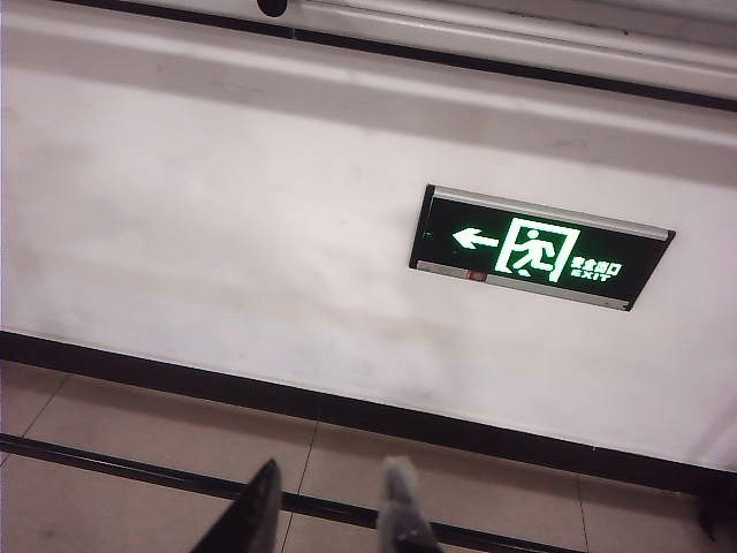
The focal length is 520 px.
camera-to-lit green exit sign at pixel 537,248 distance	82 cm
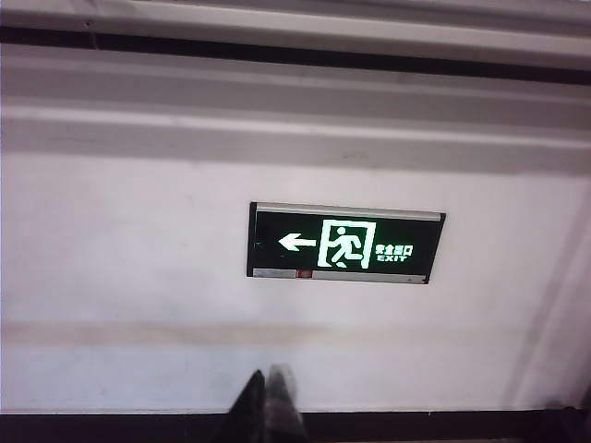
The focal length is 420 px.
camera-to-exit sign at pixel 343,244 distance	81 cm
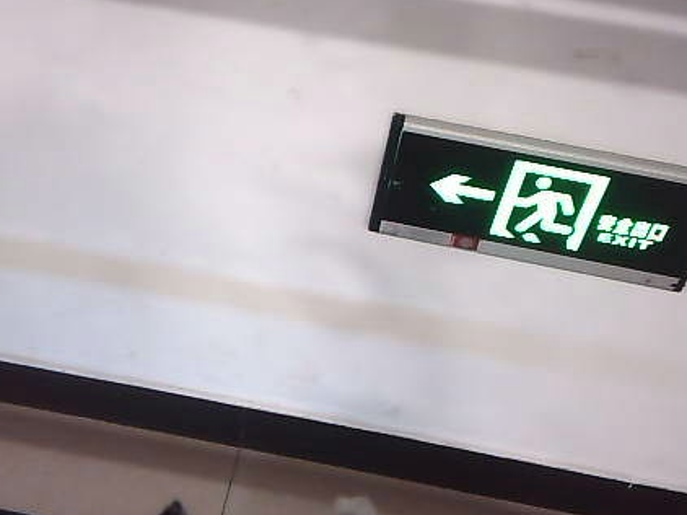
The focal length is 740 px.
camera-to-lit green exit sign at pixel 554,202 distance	83 cm
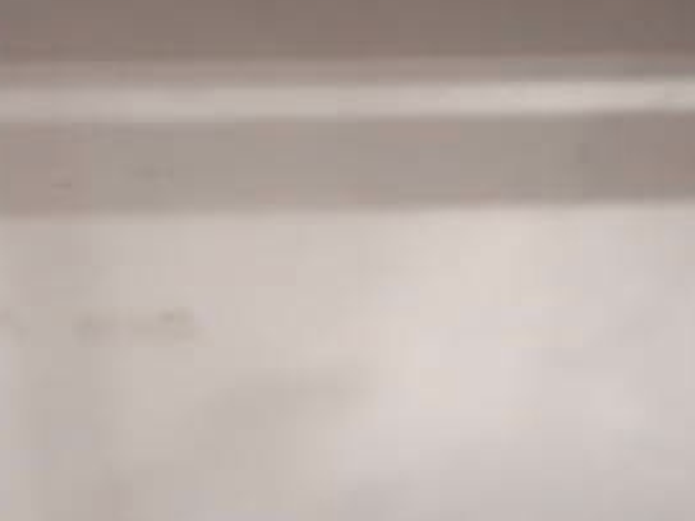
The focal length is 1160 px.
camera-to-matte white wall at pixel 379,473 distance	51 cm
